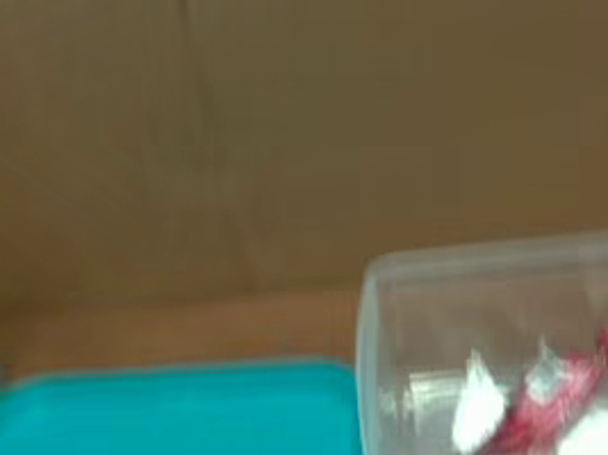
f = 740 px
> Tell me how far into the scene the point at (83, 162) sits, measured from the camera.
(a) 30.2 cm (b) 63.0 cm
b
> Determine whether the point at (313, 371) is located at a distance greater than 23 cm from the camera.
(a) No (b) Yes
b
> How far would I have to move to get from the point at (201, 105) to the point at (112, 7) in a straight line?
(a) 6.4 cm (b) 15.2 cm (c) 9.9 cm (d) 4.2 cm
c
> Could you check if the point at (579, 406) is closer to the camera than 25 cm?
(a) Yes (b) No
b
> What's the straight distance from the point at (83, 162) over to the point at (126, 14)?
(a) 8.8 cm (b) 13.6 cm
b
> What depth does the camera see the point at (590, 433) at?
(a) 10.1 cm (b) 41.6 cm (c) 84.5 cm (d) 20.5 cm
b
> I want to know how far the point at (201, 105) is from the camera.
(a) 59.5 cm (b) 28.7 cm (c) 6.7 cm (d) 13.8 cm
a
